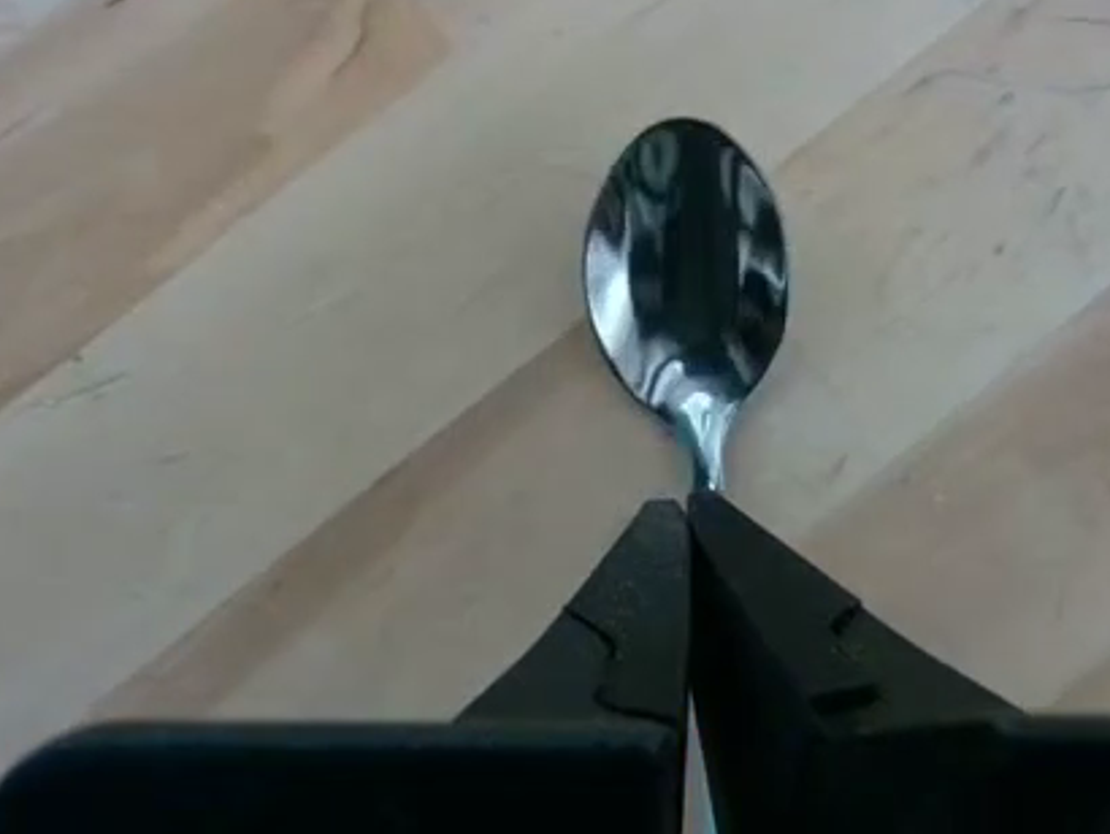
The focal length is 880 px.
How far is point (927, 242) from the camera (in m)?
0.128
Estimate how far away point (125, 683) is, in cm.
12.6
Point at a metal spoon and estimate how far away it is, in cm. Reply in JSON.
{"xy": [683, 234], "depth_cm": 12.0}
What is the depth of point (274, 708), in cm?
12.6
